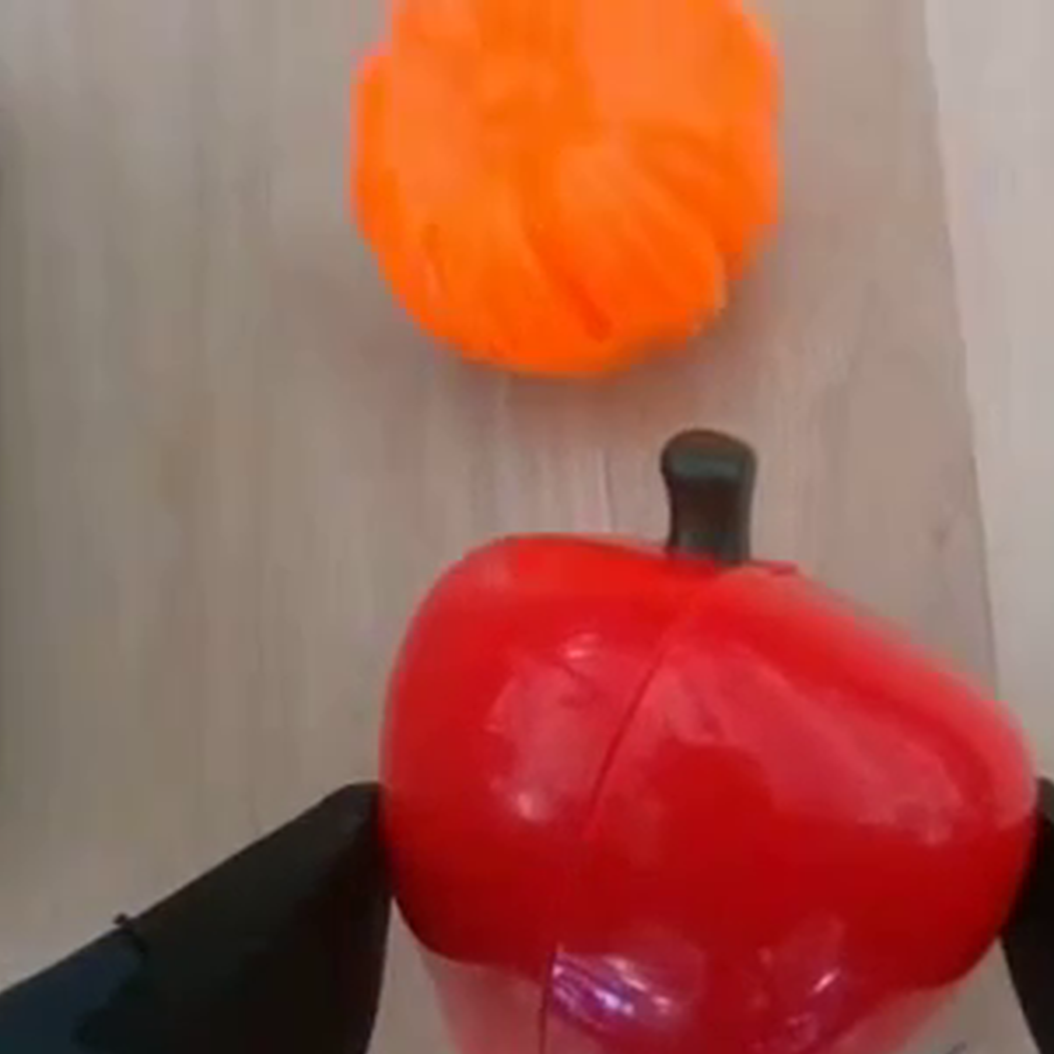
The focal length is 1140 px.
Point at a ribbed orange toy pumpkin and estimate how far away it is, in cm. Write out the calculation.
Position in the image: (562, 117)
Edge pixels: (355, 187), (775, 187)
Apparent size = 775 − 355 = 420 px
Actual size ≈ 4.6 cm
Depth = focal length × actual size ÷ apparent size = 1140 × 4.6 ÷ 420 = 12.5 cm
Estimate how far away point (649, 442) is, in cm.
15.1
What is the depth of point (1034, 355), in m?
0.144
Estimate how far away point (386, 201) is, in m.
0.123
